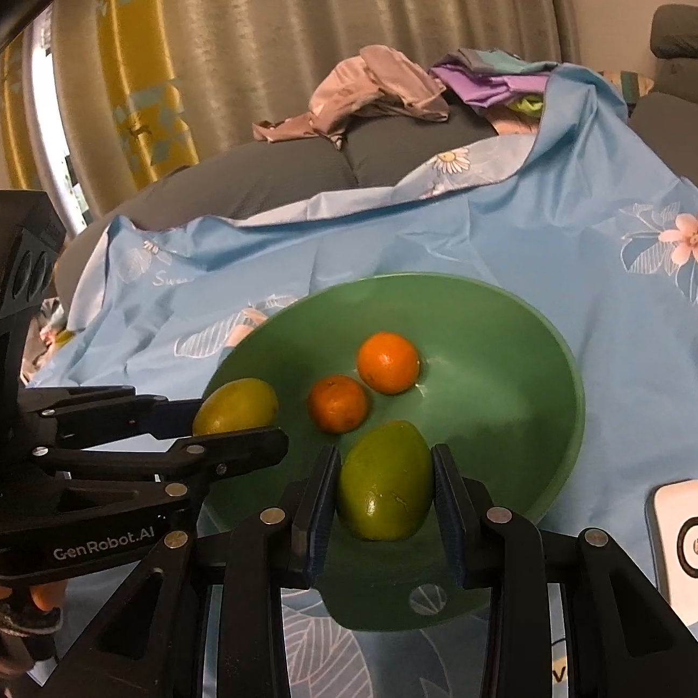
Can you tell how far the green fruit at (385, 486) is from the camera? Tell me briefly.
From the viewpoint of this photo, the green fruit at (385, 486) is 9.6 centimeters away.
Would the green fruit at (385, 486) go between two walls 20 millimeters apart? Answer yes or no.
no
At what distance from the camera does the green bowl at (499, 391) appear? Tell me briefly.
The camera is separated from the green bowl at (499, 391) by 22.1 centimeters.
